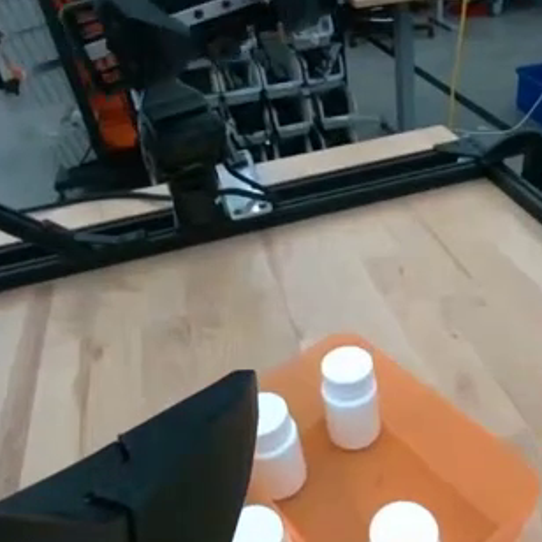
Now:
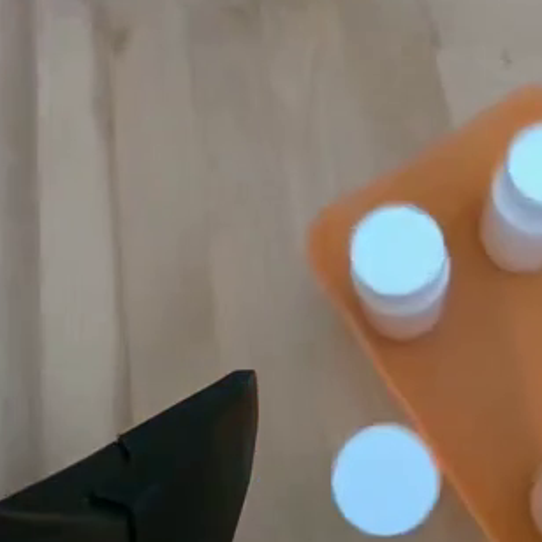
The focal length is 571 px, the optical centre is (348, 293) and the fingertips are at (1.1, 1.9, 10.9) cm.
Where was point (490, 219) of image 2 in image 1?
[327, 414]
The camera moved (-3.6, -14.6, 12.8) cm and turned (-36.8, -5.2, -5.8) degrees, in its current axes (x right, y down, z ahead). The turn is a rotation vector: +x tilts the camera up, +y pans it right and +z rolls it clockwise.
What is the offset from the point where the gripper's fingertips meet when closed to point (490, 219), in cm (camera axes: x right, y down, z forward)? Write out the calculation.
Match in image 1: (327, 414)
Lens distortion: small
Corrected for the turn = (327, 414) rotated by (36.8, 5.2, 5.8) degrees = (388, 29)
Parallax in y = 29 - 219 = -190 px
Pixels from centre = 29 - 293 = -264 px
Depth = (focal length * move down - pixels from centre * move ahead) / parallax = (571 * (-14.6) - (-264) * 12.8) / (-190) = (-8336.6 - (-3379.2)) / (-190) = -4957.4 / (-190) = 26.1 cm
Right of the camera = (x - centre x) * depth / focal length = (490 - 348) * 26.1 / 571 = 6.5 cm
Down from the camera = (y - centre y) * depth / focal length = (219 - 293) * 26.1 / 571 = -3.4 cm
Offset = (right, down, depth) - fingertips = (6.5, -3.4, 26.1) - (1.1, 1.9, 10.9) = (5.4, -5.3, 15.2) cm
Between the fingers? no
